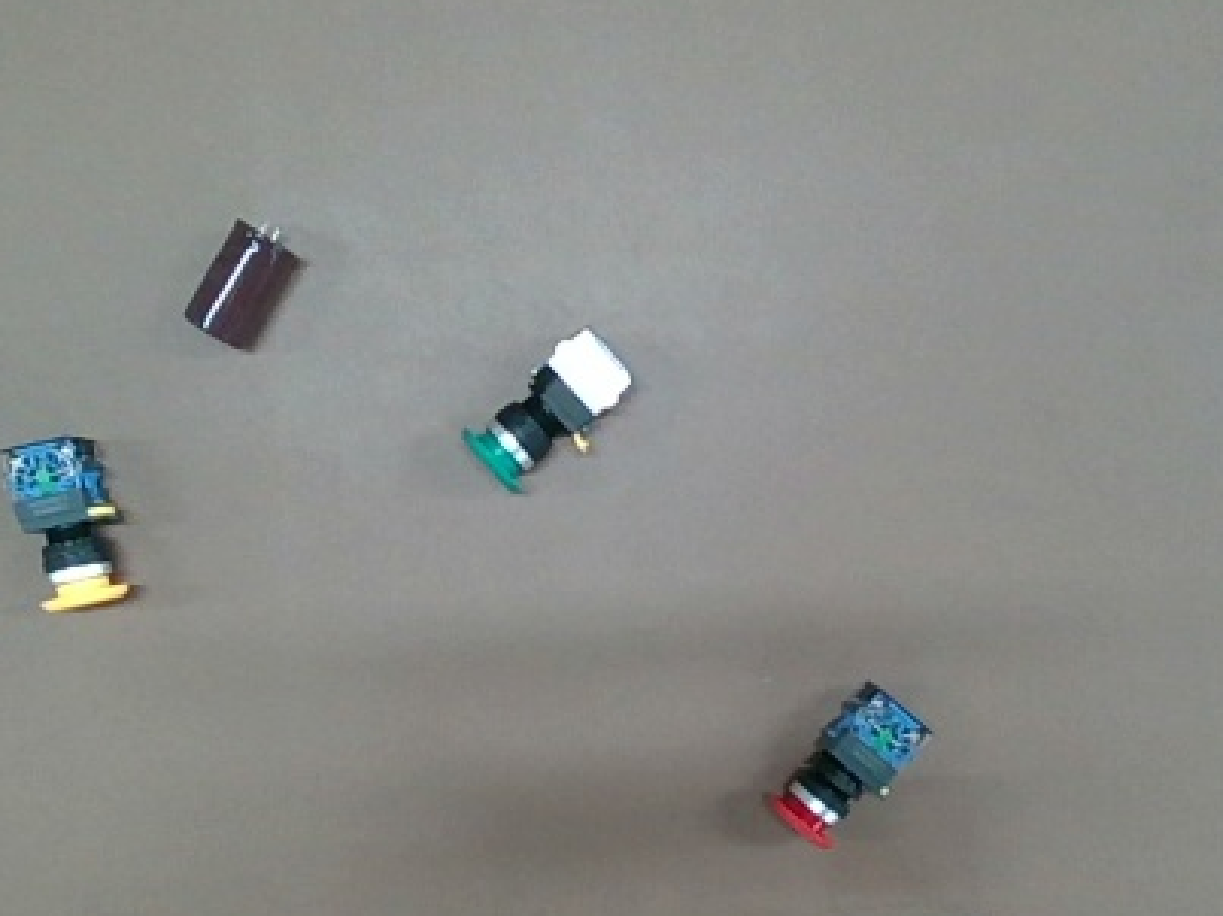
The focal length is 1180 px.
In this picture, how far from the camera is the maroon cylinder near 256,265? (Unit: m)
0.526 m.

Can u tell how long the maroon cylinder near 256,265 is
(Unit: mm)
55 mm.

